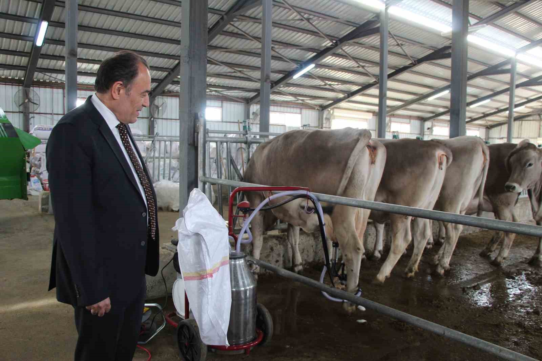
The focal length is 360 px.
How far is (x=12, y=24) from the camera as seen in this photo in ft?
41.0

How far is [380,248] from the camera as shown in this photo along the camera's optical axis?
18.1 ft

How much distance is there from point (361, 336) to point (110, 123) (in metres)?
2.54

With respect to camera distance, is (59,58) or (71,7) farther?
(59,58)

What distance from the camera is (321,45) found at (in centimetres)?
1662

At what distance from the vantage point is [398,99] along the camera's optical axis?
83.5 feet

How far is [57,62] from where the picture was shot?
15.8 metres

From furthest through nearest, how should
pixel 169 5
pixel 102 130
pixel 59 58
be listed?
pixel 59 58, pixel 169 5, pixel 102 130

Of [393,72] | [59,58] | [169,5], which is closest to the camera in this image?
[169,5]

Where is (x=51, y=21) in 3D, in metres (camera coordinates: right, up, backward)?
(-7.69, 5.57, -12.48)

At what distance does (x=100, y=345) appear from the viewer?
5.08 ft

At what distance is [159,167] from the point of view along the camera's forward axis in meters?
9.91

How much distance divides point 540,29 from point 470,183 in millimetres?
15048

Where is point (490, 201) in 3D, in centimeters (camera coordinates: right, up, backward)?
(360, -34, -583)

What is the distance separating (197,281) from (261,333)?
91 cm

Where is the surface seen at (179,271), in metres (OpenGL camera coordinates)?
(-0.65, -0.64, -2.52)

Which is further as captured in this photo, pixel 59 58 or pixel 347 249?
pixel 59 58

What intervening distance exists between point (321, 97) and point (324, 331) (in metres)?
22.2

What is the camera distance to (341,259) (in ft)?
17.0

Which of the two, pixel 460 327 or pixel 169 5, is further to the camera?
pixel 169 5

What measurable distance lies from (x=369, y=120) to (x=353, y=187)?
26.1 metres

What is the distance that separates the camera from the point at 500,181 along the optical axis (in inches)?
225

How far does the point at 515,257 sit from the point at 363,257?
2.61m
